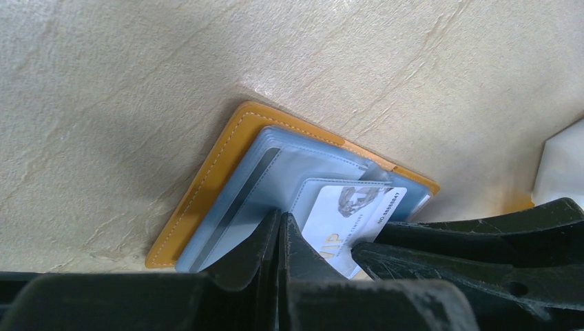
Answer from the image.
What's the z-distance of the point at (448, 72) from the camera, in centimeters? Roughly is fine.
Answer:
14 cm
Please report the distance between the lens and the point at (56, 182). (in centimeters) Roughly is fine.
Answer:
11 cm
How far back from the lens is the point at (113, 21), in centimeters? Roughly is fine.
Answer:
8 cm
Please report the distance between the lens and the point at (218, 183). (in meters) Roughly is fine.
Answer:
0.13 m
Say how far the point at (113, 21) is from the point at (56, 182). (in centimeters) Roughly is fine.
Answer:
6 cm
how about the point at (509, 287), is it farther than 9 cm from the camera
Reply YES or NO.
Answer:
YES
